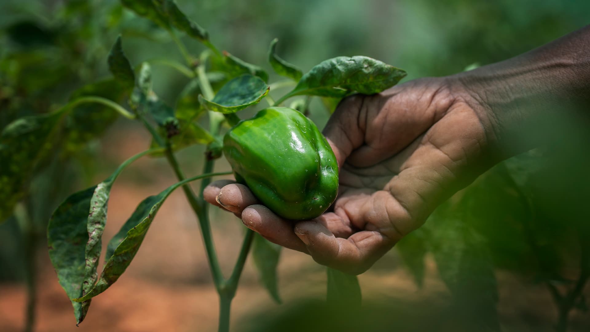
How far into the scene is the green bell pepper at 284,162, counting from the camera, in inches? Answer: about 14.3 inches
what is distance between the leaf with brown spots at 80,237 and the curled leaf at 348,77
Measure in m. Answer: about 0.199 meters
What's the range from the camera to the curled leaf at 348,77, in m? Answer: about 0.390 meters
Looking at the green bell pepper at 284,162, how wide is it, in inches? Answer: about 2.9 inches
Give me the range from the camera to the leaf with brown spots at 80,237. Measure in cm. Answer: about 39.7 centimeters
